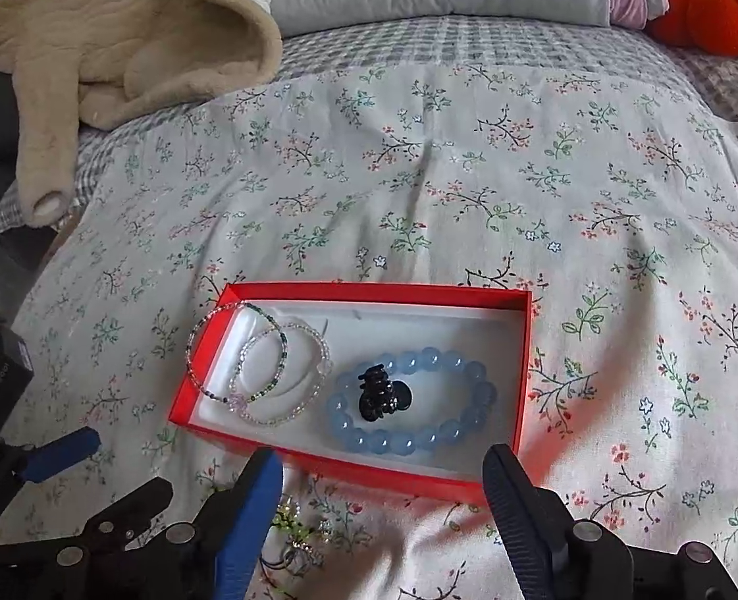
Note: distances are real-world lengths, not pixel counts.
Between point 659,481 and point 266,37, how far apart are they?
60.2 cm

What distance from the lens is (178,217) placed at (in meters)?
0.407

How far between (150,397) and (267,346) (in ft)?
0.398

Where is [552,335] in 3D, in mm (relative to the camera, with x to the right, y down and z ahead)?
(108, 19, 222)

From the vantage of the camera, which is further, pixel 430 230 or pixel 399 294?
pixel 430 230

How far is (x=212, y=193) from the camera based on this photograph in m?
0.426

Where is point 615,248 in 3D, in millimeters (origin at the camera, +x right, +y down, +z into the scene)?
(171, -41, 245)

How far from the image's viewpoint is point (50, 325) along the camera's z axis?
373 millimetres

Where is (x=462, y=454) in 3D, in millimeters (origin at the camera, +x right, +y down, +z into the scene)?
(39, 64, 158)

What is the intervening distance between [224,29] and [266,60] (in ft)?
0.784

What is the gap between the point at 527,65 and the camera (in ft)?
1.221

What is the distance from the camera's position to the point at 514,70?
363 millimetres

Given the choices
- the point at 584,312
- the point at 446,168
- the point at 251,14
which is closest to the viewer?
the point at 584,312

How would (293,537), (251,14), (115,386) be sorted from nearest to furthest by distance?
(293,537), (115,386), (251,14)

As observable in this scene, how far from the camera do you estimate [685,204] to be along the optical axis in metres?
0.270

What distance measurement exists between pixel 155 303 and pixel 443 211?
25.7cm

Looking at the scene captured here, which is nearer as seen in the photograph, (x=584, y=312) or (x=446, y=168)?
(x=584, y=312)

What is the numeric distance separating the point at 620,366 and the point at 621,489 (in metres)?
0.069

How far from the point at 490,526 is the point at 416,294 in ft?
0.392

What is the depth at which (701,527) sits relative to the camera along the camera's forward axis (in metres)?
0.132

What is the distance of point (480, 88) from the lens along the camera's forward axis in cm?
36.5

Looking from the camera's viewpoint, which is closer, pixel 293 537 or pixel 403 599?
pixel 403 599

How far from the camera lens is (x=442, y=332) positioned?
0.644 ft
